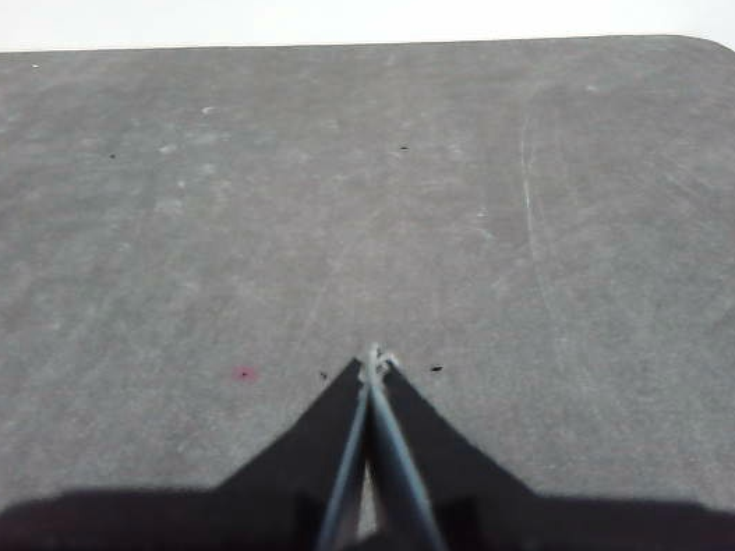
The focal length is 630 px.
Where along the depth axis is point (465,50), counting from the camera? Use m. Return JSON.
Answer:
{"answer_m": 0.694}
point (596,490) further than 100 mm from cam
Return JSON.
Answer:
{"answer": true}
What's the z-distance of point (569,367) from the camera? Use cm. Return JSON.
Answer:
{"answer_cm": 29.7}
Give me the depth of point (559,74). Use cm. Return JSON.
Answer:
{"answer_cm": 62.2}
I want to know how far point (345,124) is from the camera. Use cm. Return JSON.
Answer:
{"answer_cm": 53.1}
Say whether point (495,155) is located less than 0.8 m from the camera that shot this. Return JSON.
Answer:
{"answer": true}
